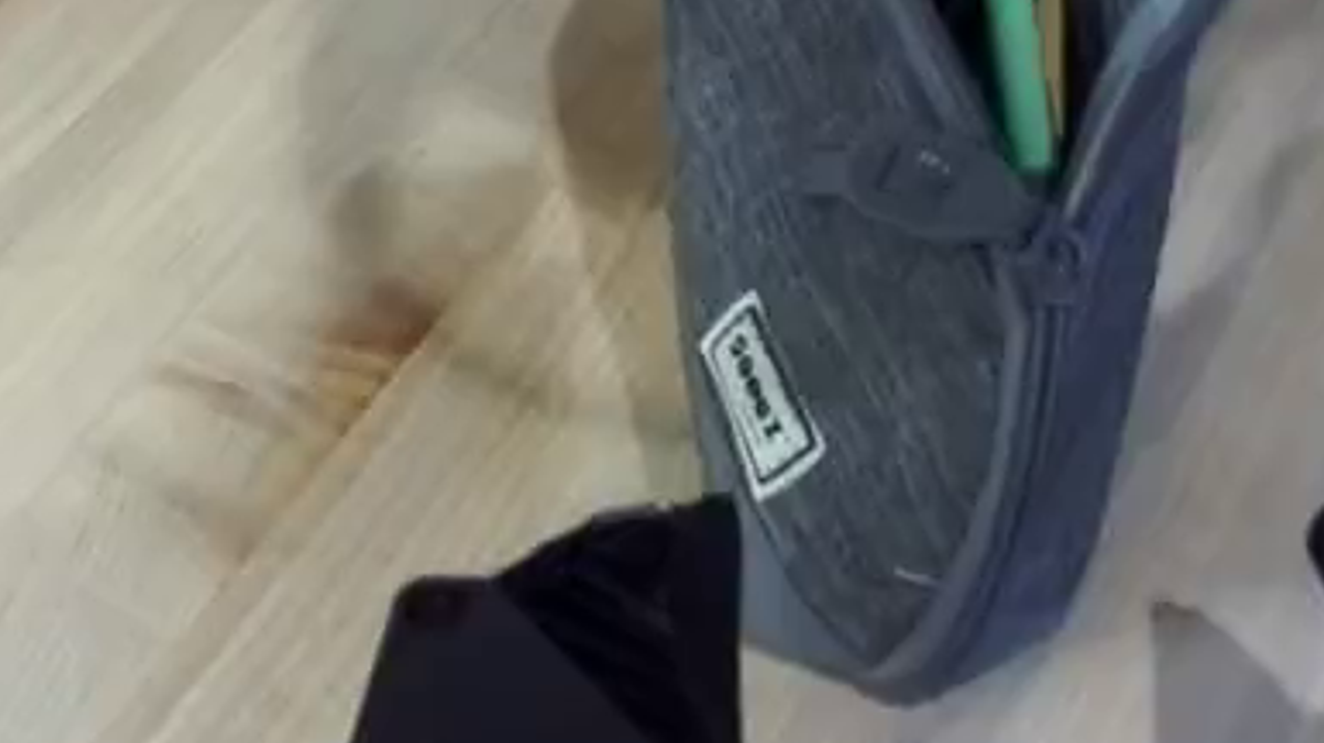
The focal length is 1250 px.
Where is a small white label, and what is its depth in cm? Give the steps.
Location: (775, 435)
Opposite edges: (719, 318), (794, 481)
Span in pixels = sqrt((794 - 719)^2 + (481 - 318)^2) = 179 px
Actual span ≈ 3.7 cm
Distance = focal length * actual span / span in pixels = 1250 * 3.7 / 179 = 25.8 cm
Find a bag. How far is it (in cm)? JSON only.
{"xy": [913, 287], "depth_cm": 21.2}
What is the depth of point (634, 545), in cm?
17.4
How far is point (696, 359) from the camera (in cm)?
26.2
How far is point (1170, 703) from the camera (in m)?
0.273
